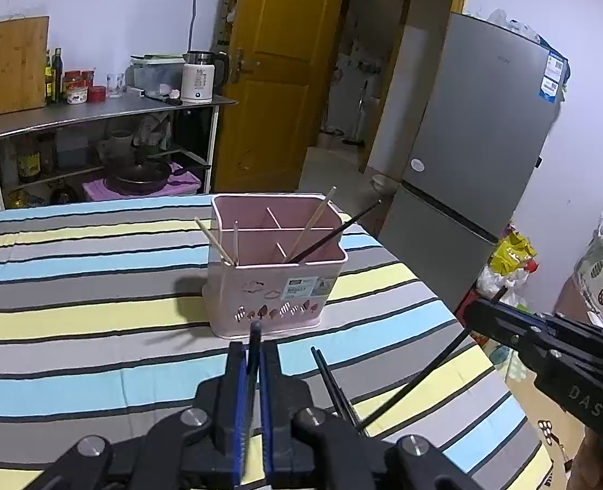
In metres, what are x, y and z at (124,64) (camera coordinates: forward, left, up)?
(1.329, 0.844, 0.933)

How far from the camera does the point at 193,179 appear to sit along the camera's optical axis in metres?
1.587

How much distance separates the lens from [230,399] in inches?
3.25

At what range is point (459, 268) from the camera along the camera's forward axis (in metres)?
1.289

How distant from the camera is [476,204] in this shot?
46.38 inches

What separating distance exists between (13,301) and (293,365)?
37.1 cm

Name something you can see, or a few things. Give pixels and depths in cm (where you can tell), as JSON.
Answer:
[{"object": "slim black chopstick", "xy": [254, 342]}, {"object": "desk", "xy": [66, 326], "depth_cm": 31.2}, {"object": "pink plastic utensil holder", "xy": [277, 272], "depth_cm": 34.7}]

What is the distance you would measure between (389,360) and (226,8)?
1983 millimetres

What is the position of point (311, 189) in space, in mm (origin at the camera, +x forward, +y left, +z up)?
(2630, -87, 435)

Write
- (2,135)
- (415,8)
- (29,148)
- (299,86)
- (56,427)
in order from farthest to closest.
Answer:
(415,8), (299,86), (29,148), (2,135), (56,427)

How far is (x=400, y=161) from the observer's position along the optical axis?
10.103 feet

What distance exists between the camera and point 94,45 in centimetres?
114.6

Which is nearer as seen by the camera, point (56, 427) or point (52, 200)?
point (56, 427)

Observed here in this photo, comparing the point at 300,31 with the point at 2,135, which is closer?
the point at 2,135

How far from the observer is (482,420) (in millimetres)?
355

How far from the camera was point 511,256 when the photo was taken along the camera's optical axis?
4.252 ft

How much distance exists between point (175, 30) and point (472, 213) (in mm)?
1692

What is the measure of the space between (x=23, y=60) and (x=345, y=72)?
3.476 meters
